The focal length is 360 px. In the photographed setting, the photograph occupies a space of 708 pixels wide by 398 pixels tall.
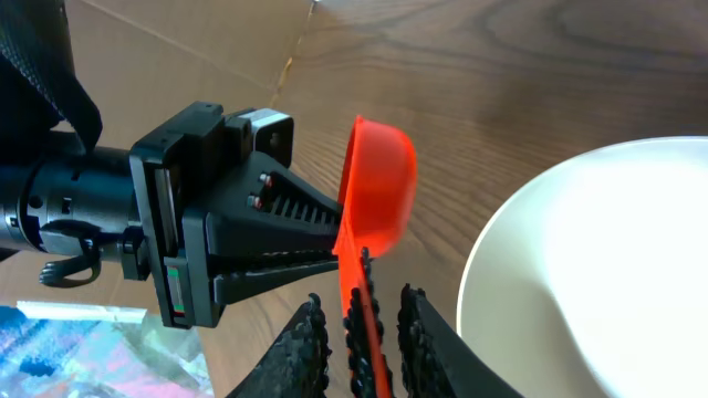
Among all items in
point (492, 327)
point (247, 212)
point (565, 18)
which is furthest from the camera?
point (565, 18)

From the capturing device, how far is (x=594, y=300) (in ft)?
0.675

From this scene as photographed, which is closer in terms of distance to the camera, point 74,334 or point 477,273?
point 477,273

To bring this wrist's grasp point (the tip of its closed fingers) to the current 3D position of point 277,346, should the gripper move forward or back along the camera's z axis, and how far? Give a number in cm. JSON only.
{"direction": "back", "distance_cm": 2.0}

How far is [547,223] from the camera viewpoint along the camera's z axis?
0.199 metres

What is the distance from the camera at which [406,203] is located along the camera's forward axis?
0.157 m

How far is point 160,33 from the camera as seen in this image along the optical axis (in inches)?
27.21

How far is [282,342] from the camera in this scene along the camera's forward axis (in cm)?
7.6

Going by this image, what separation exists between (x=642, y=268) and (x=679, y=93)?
13.0 cm

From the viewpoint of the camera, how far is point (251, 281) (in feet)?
0.537

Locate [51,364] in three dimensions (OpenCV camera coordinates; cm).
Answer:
(-65.1, 36.4, 77.4)

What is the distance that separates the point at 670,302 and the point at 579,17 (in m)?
0.243

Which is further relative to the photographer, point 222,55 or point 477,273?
point 222,55

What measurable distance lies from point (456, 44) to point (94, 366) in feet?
3.268

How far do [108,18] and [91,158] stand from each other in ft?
2.146

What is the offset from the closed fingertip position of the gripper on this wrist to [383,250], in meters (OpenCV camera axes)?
(0.015, -0.011, 0.065)

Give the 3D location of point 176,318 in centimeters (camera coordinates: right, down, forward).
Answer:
(-8.3, 5.8, 17.1)

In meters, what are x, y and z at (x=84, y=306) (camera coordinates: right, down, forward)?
(-0.576, 0.237, 0.770)

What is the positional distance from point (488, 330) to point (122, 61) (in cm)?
77.2

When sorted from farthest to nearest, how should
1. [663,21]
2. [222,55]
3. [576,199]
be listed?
1. [222,55]
2. [663,21]
3. [576,199]

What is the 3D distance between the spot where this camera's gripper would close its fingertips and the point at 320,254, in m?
0.079

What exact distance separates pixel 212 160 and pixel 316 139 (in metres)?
0.464

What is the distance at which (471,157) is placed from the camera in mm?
352

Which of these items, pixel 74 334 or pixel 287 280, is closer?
pixel 287 280

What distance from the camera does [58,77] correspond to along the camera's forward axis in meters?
0.153

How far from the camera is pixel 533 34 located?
0.335m

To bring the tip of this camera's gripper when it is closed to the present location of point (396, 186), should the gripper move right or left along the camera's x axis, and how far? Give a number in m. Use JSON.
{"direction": "right", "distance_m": 0.020}
